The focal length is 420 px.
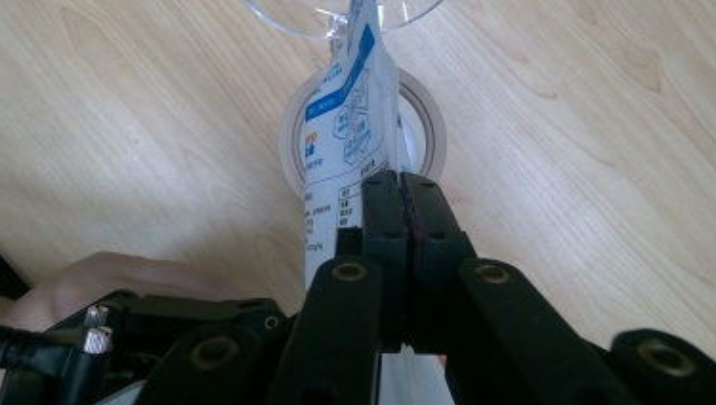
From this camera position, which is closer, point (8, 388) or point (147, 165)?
point (8, 388)

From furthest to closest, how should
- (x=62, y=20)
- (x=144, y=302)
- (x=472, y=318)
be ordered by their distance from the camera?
1. (x=62, y=20)
2. (x=144, y=302)
3. (x=472, y=318)

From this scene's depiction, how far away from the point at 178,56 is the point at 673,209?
1.196ft

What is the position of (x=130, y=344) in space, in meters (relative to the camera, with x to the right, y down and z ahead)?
(-0.076, 0.048, 0.140)

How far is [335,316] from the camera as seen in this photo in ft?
0.206

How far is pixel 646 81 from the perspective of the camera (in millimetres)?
292

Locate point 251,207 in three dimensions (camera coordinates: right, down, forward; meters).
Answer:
(-0.073, 0.003, 0.284)

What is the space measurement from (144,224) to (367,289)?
25.9 cm

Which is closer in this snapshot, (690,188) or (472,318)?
(472,318)

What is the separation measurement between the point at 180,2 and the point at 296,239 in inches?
7.12

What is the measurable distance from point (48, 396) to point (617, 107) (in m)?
0.343

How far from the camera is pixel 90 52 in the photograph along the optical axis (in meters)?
0.280

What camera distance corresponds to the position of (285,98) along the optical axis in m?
0.284

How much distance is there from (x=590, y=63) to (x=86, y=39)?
351 mm

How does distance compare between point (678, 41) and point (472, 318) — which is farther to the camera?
point (678, 41)

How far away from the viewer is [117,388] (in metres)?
0.131

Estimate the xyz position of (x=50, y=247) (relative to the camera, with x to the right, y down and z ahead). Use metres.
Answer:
(-0.208, 0.030, 0.281)

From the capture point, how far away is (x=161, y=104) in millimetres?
282

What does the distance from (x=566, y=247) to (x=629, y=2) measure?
18.1 cm

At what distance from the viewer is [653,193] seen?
0.293m

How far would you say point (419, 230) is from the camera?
84mm

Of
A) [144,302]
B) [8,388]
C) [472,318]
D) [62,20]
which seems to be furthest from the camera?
[62,20]

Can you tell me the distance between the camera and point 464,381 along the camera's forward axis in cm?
7.3
